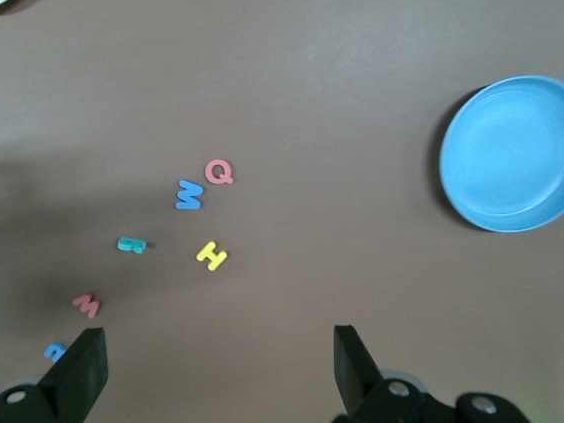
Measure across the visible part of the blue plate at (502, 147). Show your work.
True size ≈ 19.2 cm
Opposite edges: (502, 81), (502, 231)
Apparent size = 231 - 81 = 150 px
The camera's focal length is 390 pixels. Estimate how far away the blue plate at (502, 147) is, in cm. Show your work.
Distance from the camera = focal length × true size / apparent size = 390 × 19.2 / 150 = 49.9 cm
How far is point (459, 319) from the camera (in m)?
0.55
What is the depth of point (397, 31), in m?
0.48
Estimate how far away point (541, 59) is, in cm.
48.7
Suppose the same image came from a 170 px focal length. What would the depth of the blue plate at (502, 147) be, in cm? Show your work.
Distance from the camera = focal length × true size / apparent size = 170 × 19.2 / 150 = 21.8 cm
